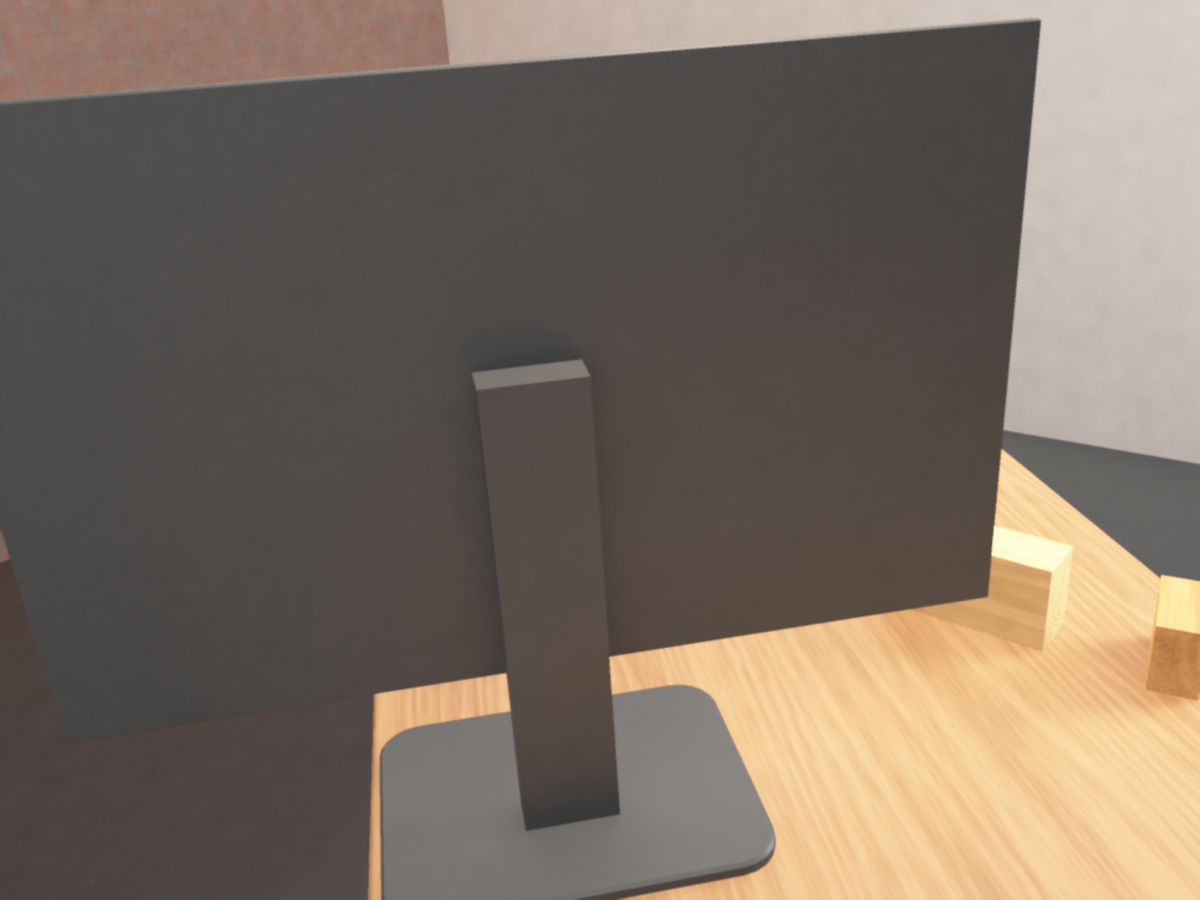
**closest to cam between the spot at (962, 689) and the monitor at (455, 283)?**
monitor at (455, 283)

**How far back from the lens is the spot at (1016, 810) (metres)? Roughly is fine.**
0.7

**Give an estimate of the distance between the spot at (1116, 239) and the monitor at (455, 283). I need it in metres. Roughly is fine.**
2.8

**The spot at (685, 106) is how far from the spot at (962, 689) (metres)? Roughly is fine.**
0.4

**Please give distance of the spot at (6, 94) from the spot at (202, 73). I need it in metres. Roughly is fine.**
0.6

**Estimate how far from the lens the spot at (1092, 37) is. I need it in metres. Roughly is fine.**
2.8

